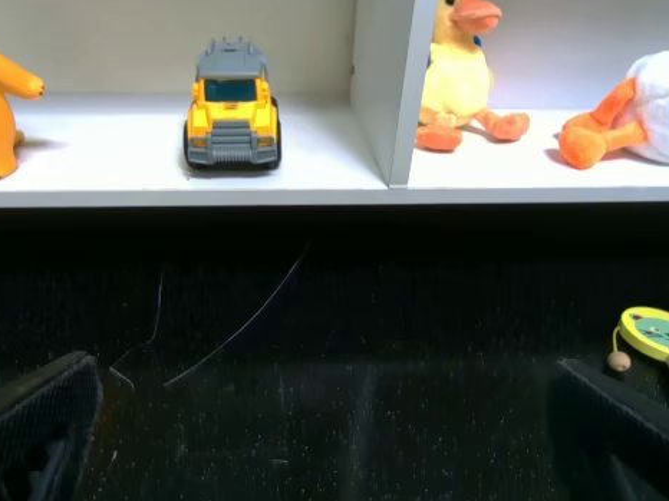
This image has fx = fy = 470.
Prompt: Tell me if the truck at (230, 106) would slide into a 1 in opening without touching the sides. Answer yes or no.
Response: No

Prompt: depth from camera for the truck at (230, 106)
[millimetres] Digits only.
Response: 280

